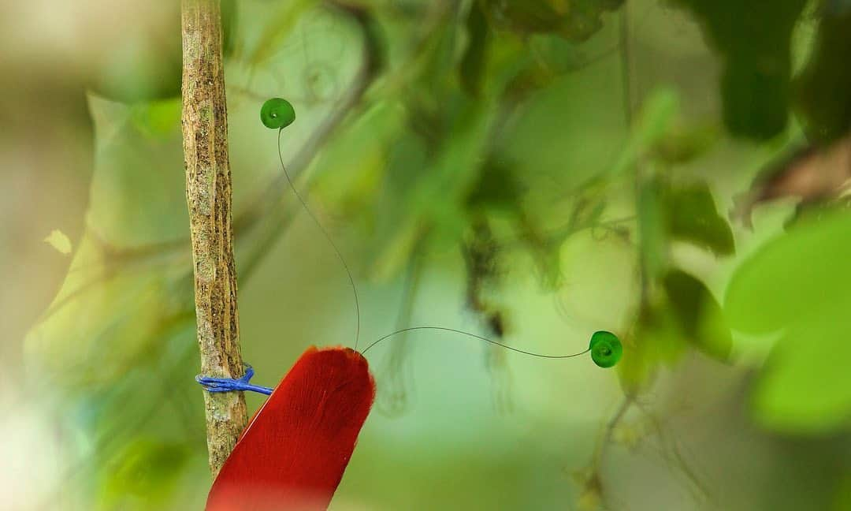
> The green leaf located at [698, 315] is how far from the camera? [m] Format: JSON
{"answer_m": 0.442}
> Report the longest visible dimension of the green leaf located at [698, 315]. [m] Format: JSON
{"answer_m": 0.055}
